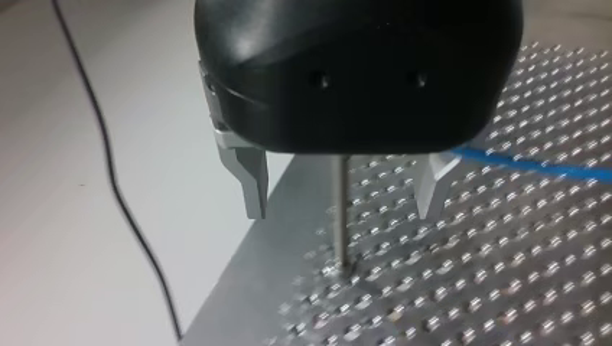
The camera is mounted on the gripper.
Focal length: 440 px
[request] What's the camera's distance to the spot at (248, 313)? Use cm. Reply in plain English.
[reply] The spot at (248, 313) is at a depth of 26.8 centimetres.
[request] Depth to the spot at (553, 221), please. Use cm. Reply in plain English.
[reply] The distance from the camera to the spot at (553, 221) is 29.4 centimetres.
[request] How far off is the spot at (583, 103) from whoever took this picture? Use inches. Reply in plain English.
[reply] The z-distance from the camera to the spot at (583, 103) is 14.4 inches.
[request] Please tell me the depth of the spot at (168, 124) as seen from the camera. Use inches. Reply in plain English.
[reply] The spot at (168, 124) sits 17.3 inches from the camera.
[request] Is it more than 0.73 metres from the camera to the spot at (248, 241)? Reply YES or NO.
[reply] NO
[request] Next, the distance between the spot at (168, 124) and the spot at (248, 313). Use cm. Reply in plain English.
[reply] The Euclidean distance from the spot at (168, 124) to the spot at (248, 313) measures 24.6 centimetres.
